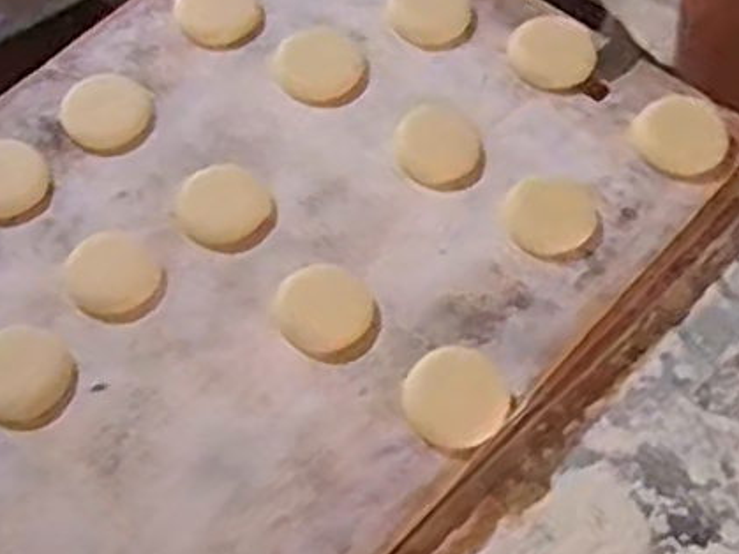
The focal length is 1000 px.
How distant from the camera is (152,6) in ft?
2.527

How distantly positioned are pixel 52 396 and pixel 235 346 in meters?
0.119

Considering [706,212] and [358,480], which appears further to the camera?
[706,212]

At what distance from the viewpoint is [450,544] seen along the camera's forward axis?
2.004 feet

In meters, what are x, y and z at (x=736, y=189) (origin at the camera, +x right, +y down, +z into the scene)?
(0.255, -0.061, 0.733)

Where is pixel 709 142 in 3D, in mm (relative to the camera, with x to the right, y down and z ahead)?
(231, -92, 714)

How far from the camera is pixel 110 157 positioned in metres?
0.702

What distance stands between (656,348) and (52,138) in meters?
0.444

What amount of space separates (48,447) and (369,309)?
0.714ft

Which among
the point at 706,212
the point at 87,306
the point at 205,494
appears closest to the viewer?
the point at 205,494

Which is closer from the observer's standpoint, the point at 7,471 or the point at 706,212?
the point at 7,471

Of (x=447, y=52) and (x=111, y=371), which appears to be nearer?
(x=111, y=371)

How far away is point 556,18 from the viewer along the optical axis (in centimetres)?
75.7

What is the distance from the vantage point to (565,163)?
27.73 inches

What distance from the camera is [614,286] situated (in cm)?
66.5

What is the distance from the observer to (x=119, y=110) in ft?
2.347

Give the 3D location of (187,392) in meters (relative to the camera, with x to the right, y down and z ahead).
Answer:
(-0.112, 0.072, 0.613)

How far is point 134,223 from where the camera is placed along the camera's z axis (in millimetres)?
669

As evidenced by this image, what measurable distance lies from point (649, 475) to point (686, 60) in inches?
16.62

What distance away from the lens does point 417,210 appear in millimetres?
687

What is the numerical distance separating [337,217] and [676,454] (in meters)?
0.263

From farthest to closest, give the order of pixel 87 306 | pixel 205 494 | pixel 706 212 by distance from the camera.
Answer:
pixel 706 212 → pixel 87 306 → pixel 205 494

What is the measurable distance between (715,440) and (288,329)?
0.278 metres
